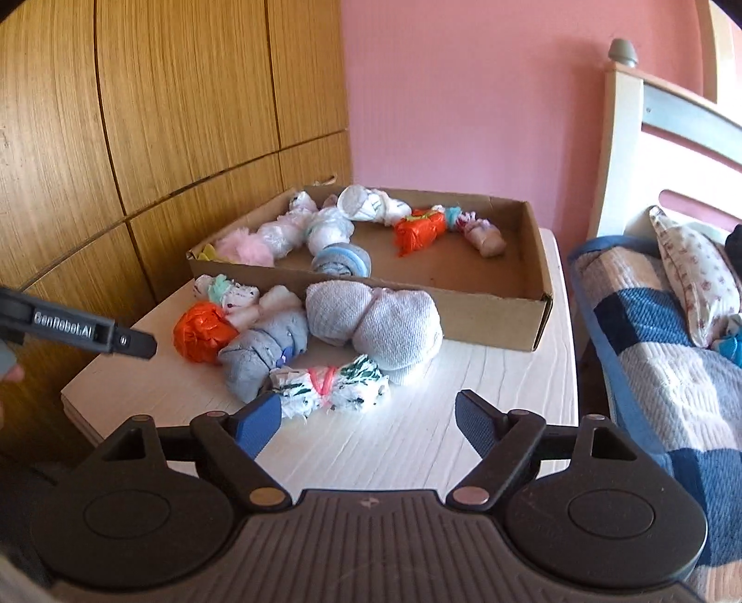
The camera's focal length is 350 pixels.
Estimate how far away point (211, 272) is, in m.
0.286
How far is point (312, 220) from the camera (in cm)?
35.5
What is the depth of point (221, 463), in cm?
6.5
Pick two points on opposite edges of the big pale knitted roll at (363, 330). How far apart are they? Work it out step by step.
Physical size ≈ 8.6 cm
Opposite edges: (308, 323), (441, 341)
Size in pixels = √((441 - 308)² + (341 - 323)²) = 134 px
